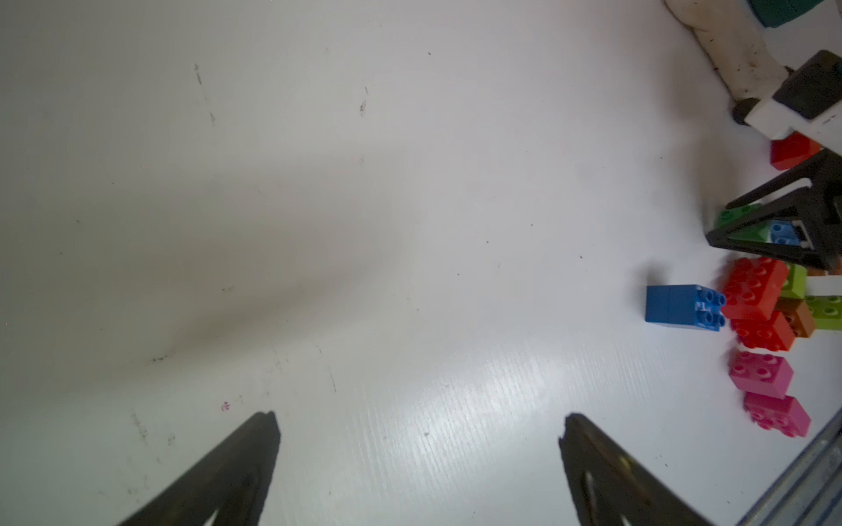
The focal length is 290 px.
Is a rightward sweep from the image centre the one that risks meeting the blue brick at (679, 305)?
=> Yes.
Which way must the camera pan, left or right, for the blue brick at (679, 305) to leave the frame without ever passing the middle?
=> Left.
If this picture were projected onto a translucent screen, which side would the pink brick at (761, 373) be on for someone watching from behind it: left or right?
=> Left.
